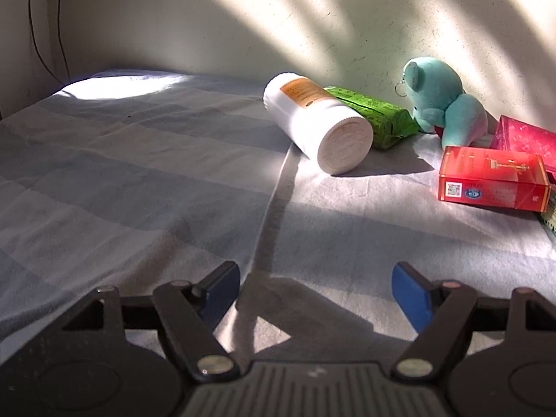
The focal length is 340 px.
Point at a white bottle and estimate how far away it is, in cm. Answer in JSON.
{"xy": [331, 134], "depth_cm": 23.6}
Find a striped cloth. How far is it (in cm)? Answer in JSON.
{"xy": [132, 181], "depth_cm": 22.5}
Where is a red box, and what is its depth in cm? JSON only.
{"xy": [480, 177], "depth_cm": 22.9}
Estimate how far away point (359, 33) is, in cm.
37.9
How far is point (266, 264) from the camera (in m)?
0.179
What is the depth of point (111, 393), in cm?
4.7
